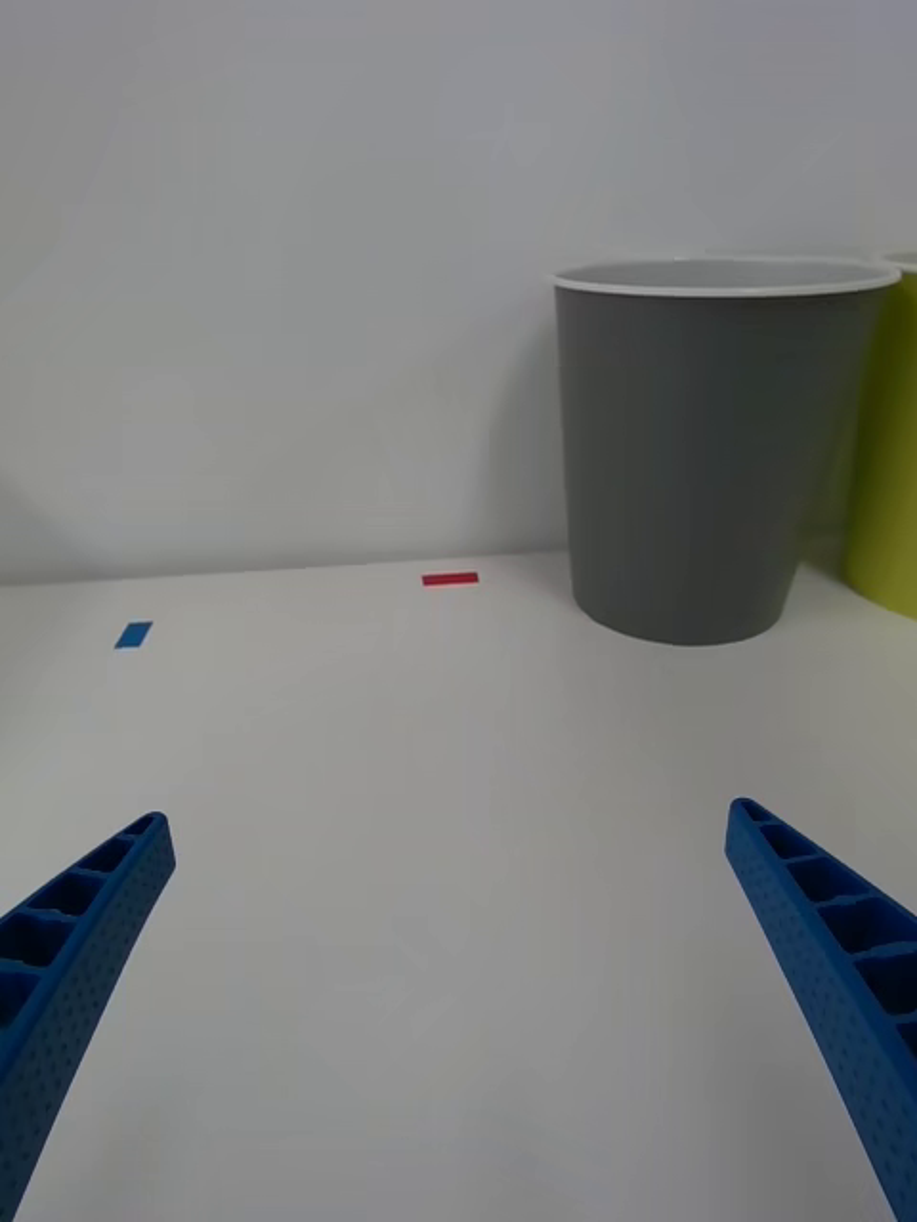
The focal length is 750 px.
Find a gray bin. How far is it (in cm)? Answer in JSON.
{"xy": [703, 459], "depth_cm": 43.3}
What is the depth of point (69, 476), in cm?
61.6
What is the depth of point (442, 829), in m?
0.367
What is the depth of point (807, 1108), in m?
0.247
